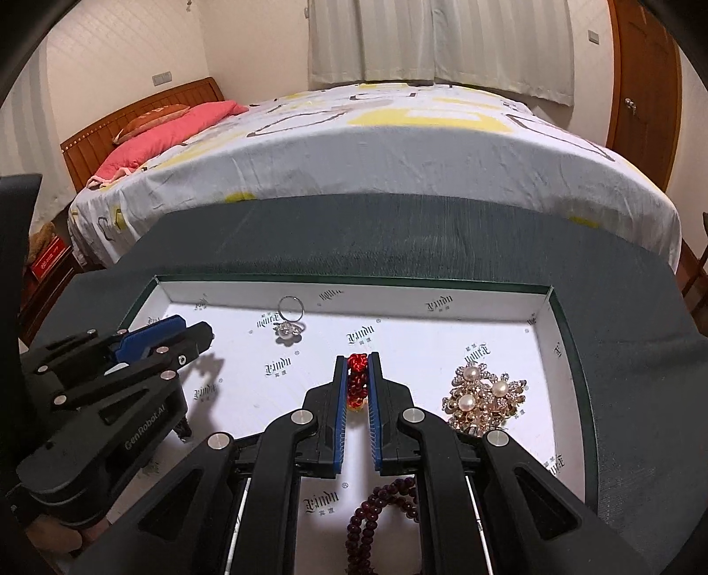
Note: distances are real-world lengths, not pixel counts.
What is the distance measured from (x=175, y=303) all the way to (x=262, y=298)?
112mm

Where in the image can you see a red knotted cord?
[356,381]

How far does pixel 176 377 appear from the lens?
89mm

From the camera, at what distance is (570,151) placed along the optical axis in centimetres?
24.9

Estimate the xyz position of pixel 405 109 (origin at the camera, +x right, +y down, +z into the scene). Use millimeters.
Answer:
(95, -370, 439)

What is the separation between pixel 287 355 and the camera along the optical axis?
17.5cm

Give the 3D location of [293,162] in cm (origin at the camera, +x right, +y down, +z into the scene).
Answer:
(-10.1, -21.1, 38.0)

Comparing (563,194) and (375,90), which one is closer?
(563,194)

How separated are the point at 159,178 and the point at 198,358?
0.56 meters

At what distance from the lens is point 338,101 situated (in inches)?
27.96

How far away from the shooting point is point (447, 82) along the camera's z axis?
1.15 metres

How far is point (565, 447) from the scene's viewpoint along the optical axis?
98mm

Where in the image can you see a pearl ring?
(290,325)

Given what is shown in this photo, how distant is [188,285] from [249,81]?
6.836 ft

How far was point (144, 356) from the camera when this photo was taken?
0.340ft

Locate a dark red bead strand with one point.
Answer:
(377, 507)

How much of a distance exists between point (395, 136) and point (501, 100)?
1.07 meters

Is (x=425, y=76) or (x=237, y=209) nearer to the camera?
(x=237, y=209)

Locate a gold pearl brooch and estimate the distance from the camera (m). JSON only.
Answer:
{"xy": [482, 398], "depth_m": 0.130}

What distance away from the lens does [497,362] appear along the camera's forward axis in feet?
0.50

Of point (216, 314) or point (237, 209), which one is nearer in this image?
point (216, 314)
